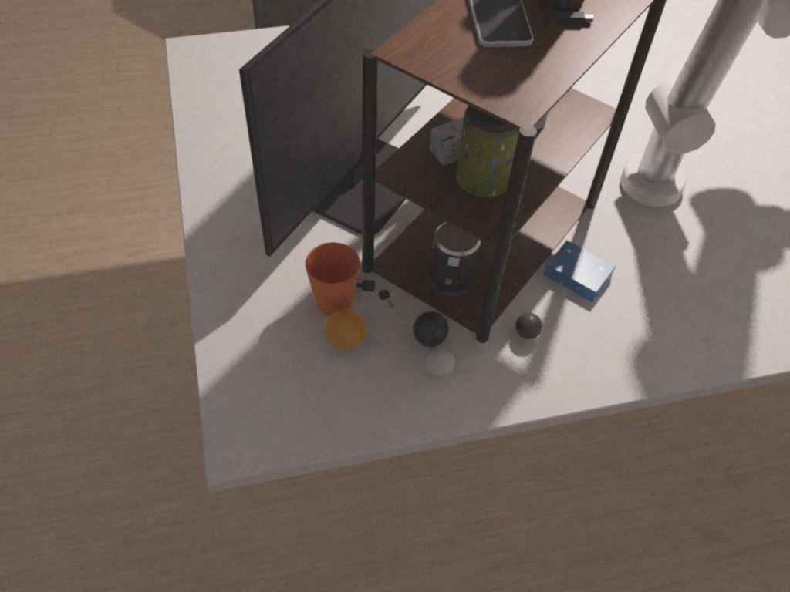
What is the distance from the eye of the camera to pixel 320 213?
1.421 meters

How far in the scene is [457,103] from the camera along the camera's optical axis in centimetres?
128.5

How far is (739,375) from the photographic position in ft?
4.115

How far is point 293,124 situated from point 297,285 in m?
0.298

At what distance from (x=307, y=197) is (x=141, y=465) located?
107.3 cm

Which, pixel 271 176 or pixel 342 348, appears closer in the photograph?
pixel 271 176

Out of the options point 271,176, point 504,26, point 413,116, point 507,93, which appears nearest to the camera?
point 507,93

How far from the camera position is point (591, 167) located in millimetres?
1524

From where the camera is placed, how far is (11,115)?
2.787m

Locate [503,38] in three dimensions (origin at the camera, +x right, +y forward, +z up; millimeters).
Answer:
(139, 1023, 329)

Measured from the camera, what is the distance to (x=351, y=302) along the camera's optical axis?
4.232 feet

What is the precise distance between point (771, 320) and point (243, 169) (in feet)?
3.151

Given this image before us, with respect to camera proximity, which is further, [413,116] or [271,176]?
[413,116]

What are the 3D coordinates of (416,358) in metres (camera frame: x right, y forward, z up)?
(0.033, 1.252, -0.098)

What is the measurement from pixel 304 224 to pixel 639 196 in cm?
61.0

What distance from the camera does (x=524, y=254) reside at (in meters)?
1.380

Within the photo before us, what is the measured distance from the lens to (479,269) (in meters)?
1.357
